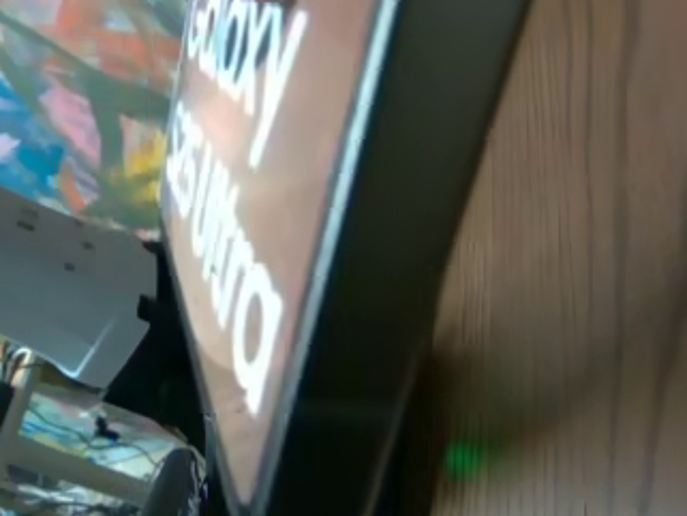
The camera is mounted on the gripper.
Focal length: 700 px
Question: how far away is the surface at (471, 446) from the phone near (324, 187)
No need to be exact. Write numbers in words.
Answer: Thirteen inches

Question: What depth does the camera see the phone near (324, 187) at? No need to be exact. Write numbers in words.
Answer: Two inches

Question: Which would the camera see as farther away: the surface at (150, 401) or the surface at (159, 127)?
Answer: The surface at (159, 127)

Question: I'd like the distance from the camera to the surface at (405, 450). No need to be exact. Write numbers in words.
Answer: Sixteen inches

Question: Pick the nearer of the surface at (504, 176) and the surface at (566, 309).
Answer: The surface at (566, 309)

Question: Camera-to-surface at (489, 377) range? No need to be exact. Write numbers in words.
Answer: Fifteen inches

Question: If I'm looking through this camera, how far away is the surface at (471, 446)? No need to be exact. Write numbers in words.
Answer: Fourteen inches

